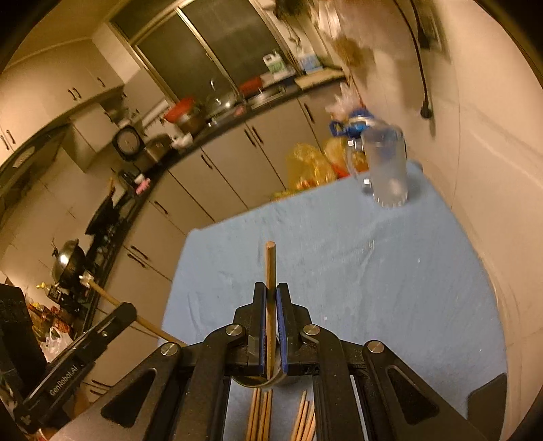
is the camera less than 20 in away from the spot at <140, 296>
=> no
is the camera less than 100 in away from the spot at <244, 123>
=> yes
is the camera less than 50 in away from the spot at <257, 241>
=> yes
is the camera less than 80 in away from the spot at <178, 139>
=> yes
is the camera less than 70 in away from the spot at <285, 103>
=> yes
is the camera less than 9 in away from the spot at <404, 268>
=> no
